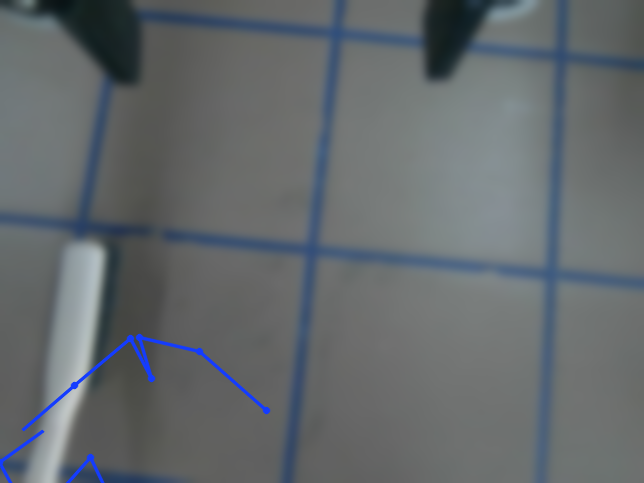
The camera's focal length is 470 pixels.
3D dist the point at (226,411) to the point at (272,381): 5.2 cm
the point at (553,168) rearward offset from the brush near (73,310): 7.8 cm
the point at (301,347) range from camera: 46.4 cm
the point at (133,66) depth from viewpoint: 14.0 cm
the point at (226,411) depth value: 45.6 cm
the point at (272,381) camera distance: 46.0 cm
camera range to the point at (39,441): 40.0 cm
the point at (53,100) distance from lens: 50.0 cm
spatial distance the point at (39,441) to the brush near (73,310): 11.4 cm
